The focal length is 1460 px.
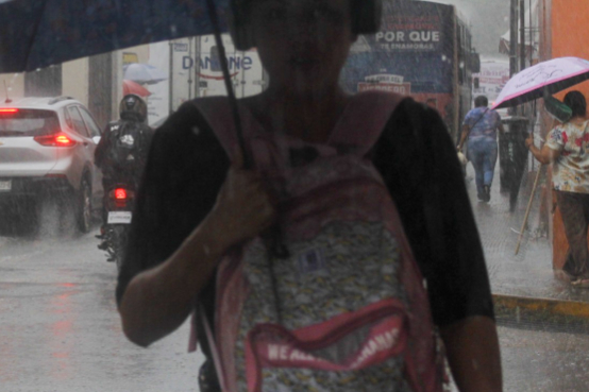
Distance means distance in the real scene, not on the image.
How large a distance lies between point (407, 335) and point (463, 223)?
29 centimetres

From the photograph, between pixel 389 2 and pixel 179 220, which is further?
pixel 389 2

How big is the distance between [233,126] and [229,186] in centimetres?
15

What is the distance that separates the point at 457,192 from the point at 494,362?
0.27 meters

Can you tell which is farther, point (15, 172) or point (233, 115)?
point (15, 172)

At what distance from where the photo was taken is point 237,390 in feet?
7.07

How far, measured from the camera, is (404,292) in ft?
7.11

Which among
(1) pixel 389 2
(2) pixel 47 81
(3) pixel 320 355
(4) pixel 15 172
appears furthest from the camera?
(2) pixel 47 81

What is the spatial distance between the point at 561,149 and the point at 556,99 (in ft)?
1.76

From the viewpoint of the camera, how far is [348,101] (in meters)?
2.38

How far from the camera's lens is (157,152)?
7.76 ft

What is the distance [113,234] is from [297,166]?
11.1 metres

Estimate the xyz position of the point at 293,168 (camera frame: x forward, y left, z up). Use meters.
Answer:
(2.25, 0.00, 0.04)

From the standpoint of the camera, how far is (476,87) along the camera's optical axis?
140 ft

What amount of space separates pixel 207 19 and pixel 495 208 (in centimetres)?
2094

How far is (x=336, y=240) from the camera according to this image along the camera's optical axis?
7.14 ft

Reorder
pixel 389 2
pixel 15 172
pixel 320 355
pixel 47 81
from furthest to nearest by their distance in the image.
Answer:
pixel 47 81, pixel 389 2, pixel 15 172, pixel 320 355

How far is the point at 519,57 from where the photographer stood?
29574 millimetres

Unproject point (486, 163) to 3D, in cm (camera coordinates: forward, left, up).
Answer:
(2410, -310, 54)

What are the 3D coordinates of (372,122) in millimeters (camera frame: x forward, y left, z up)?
(2295, -121, 114)

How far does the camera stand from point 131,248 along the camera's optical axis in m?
2.38

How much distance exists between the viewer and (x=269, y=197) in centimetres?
218
